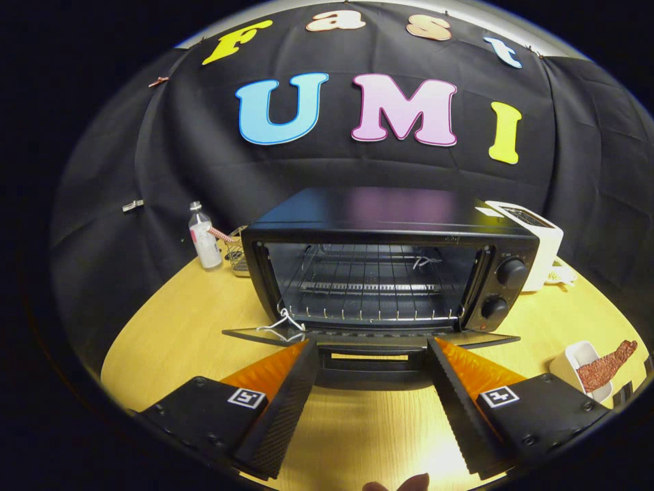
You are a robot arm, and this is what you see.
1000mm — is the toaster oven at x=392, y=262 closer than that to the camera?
yep
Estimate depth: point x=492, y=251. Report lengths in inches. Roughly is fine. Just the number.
7
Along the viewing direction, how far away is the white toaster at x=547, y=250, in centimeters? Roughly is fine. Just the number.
25
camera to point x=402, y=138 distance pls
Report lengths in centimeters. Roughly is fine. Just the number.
61
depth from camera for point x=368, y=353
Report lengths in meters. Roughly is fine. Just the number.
0.13
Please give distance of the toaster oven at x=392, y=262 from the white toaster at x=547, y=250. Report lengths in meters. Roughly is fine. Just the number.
0.31
